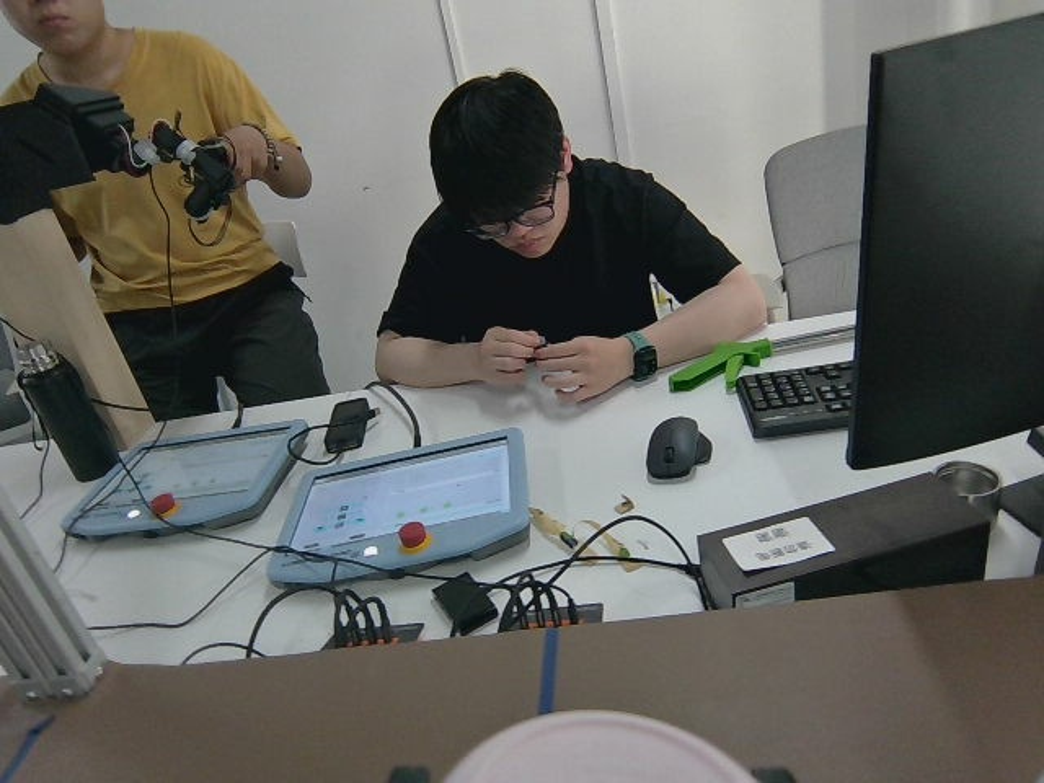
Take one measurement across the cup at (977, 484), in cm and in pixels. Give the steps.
Real size: about 5.7 cm
Opposite edges: (952, 462), (999, 504)
Size in the image = sqrt((999 - 952)^2 + (504 - 462)^2) = 63 px
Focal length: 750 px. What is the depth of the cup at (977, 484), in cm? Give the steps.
Distance from the camera = focal length * real size / size in the image = 750 * 5.7 / 63 = 67.9 cm
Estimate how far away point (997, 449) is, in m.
0.80
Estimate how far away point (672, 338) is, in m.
1.09
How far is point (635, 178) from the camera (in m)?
1.20
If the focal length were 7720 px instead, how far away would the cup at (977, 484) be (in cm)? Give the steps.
Distance from the camera = focal length * real size / size in the image = 7720 * 5.7 / 63 = 698.5 cm
